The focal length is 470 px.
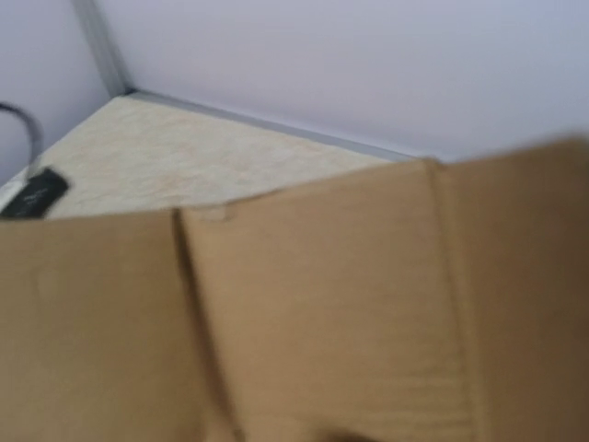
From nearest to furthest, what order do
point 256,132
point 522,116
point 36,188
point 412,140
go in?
1. point 36,188
2. point 522,116
3. point 412,140
4. point 256,132

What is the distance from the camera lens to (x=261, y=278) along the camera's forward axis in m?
0.106

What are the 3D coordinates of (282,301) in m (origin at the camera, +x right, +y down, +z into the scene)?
(-0.002, 0.018, 0.104)

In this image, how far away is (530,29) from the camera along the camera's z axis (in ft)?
1.478

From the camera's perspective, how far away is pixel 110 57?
87.1 centimetres

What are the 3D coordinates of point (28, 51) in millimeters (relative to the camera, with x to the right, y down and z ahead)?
(-462, -300, 736)

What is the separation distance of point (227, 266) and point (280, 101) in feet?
2.138

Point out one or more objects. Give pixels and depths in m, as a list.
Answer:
- worktop (184, 157): 0.702 m

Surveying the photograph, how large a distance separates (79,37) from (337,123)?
53.0cm

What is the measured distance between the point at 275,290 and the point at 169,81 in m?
0.819

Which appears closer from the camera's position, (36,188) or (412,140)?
(36,188)

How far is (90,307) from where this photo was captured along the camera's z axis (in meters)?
0.105

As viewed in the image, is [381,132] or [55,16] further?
[55,16]

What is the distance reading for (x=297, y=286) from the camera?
10.2cm

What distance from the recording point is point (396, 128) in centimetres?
64.4

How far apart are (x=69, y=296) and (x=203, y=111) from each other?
2.426 feet

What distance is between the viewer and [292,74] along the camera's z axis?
67.8 centimetres

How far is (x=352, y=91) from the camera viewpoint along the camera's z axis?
2.102ft
